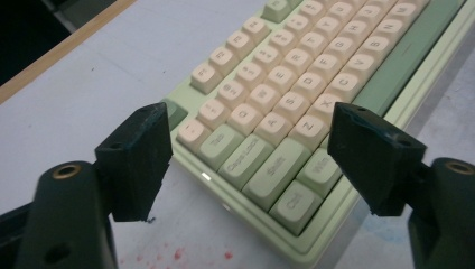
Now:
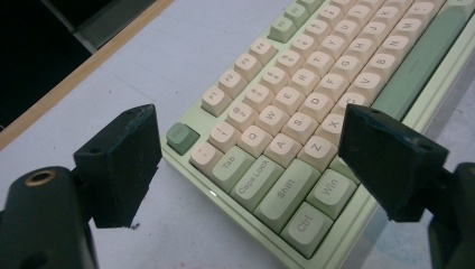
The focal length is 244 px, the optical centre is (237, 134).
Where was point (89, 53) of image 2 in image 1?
[68, 32]
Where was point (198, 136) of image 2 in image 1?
[187, 112]
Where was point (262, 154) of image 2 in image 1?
[252, 132]
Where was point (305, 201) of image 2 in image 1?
[295, 179]
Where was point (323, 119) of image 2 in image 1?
[315, 99]
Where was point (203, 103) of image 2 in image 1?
[192, 80]
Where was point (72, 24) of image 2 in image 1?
[53, 3]
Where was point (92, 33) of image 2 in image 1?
[74, 13]
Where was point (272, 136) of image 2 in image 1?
[263, 114]
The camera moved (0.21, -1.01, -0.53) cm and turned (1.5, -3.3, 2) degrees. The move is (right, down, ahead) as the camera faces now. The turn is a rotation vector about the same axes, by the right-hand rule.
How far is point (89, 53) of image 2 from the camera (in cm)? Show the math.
Match in image 1: (68, 32)
Lens distortion: small
With the camera's turn undone = (68, 32) rotated by (-1.5, 3.3, -2) degrees = (86, 48)
Parallax in y = 48 − 53 = -5 px, too small to triangulate
Estimated depth ≈ 143.8 cm
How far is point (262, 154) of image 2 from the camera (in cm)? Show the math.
Match in image 1: (252, 132)
Lens distortion: small
With the camera's turn undone = (252, 132) rotated by (-1.5, 3.3, -2) degrees = (266, 138)
Parallax in y = 138 − 154 = -16 px
Pixels from centre = 138 − 134 = 4 px
Depth = (focal length × move down − pixels from centre × move ahead) ÷ parallax = (244 × (-1.01) − 4 × (-0.53)) ÷ (-16) = (-246.44 − (-2.12)) ÷ (-16) = -244.32 ÷ (-16) = 15.3 cm
